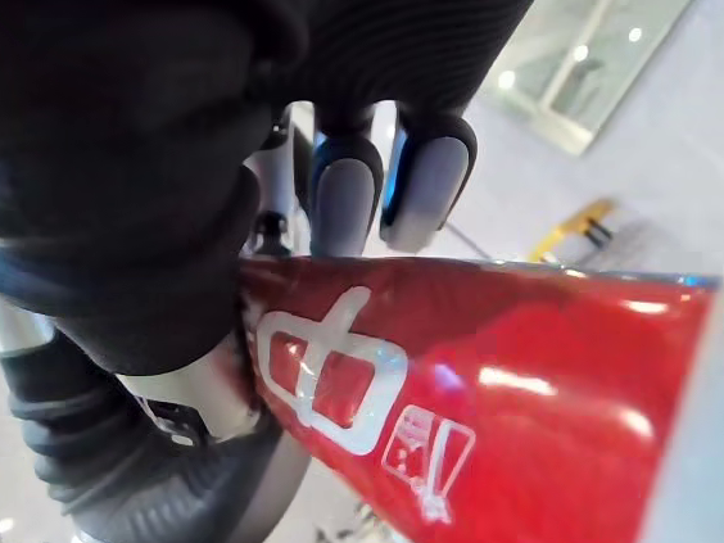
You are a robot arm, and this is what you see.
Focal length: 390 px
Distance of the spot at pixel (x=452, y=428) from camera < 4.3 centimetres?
No.
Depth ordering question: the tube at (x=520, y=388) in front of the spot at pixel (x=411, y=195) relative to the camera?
Yes.
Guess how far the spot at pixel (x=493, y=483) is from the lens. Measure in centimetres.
5.8 centimetres.
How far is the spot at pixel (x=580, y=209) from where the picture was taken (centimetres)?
56.4 centimetres.
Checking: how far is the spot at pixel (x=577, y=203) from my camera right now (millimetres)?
566 millimetres.
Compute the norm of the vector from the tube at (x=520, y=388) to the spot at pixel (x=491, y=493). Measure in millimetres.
17 millimetres.
